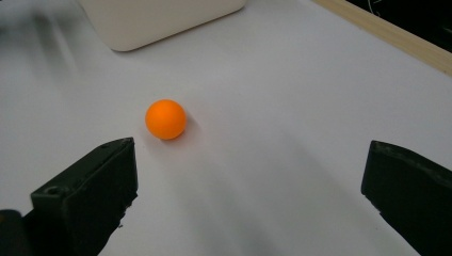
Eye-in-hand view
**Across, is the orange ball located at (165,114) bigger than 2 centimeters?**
yep

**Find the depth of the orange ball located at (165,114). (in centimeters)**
21.7 centimeters

